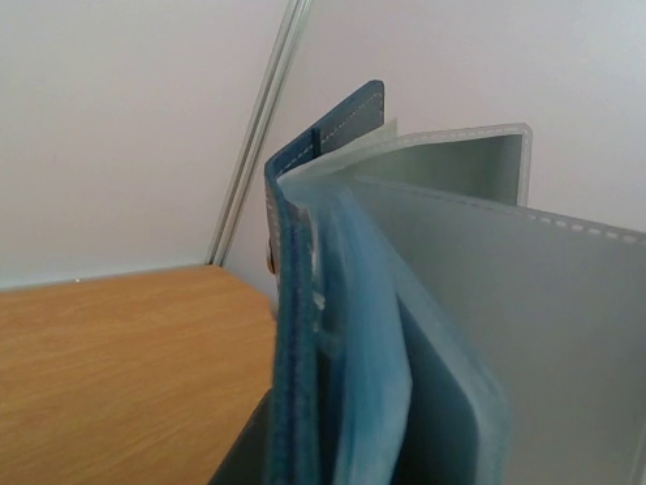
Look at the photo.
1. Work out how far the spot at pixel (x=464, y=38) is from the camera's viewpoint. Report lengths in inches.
Estimated at 30 in.
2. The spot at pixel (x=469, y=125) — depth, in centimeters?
Its depth is about 76 cm.
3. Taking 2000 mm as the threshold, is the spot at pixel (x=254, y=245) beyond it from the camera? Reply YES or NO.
NO
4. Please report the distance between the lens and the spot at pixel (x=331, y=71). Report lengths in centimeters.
It's 87 cm away.
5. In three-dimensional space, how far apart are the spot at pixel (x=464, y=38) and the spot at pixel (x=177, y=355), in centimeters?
Roughly 61 cm in a straight line.
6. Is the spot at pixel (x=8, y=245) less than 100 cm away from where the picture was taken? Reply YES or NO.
YES
